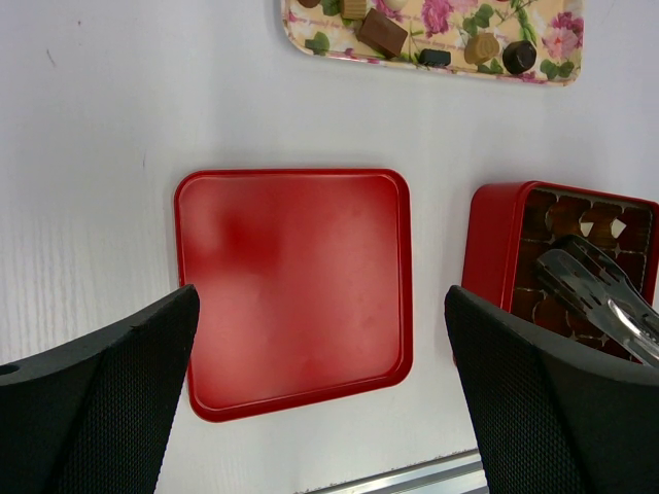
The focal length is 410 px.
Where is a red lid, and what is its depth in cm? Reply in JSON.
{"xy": [296, 256], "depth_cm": 31.8}
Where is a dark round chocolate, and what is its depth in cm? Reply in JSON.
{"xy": [520, 54], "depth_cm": 35.9}
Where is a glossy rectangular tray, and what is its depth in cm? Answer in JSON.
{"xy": [440, 25], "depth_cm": 34.1}
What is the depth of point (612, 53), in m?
0.42
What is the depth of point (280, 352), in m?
0.32
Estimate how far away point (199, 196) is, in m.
0.29
